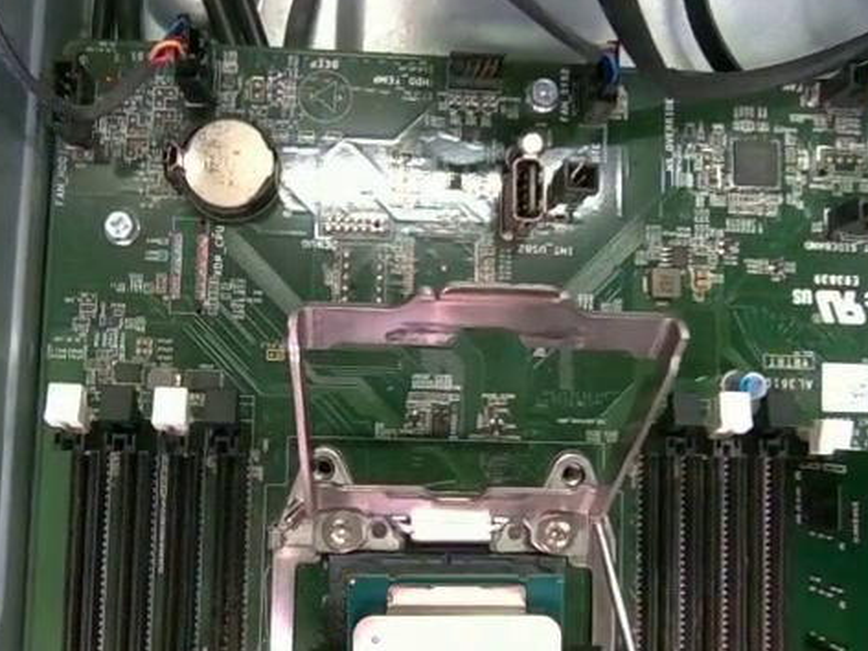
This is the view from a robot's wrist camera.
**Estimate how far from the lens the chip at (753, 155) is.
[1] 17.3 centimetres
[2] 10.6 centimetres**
1

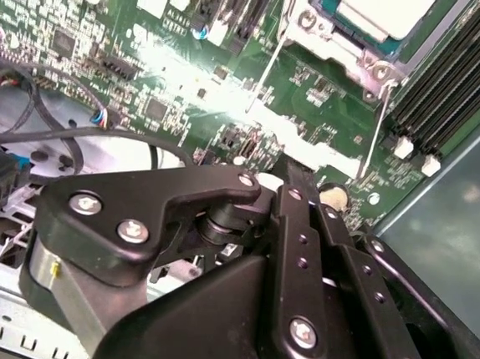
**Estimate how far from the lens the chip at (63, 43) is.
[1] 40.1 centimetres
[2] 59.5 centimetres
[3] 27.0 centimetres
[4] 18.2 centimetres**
4

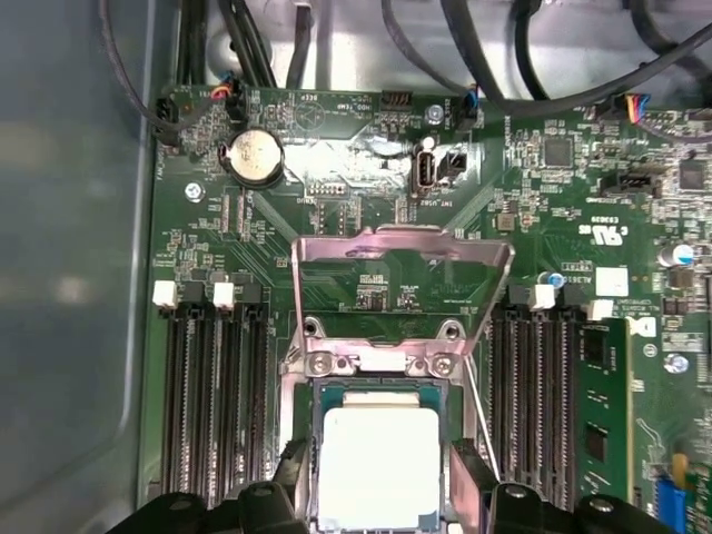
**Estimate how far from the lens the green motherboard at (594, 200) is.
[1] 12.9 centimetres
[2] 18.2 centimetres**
2

